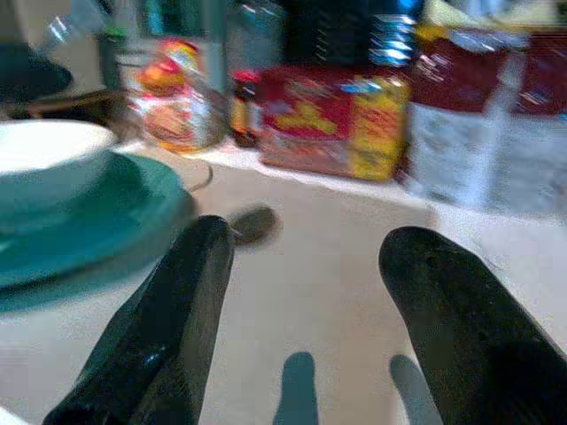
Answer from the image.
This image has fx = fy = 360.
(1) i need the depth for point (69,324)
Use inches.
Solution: Approx. 8.5 in
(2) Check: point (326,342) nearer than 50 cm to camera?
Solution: Yes
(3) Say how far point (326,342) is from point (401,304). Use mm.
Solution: Approx. 132 mm
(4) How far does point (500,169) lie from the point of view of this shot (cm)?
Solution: Approx. 36.2 cm
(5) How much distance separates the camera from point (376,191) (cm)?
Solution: Approx. 42.1 cm
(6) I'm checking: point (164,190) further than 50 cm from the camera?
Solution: No
